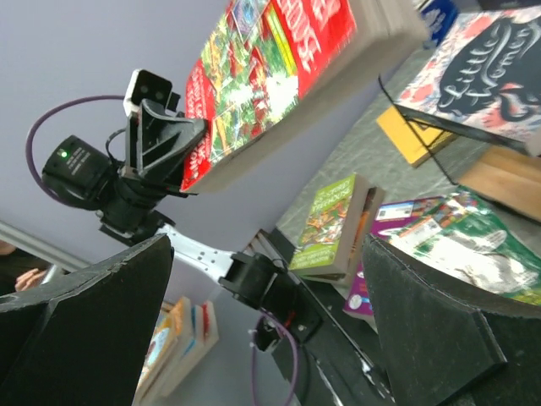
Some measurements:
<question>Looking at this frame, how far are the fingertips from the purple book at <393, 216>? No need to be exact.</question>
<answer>17 in</answer>
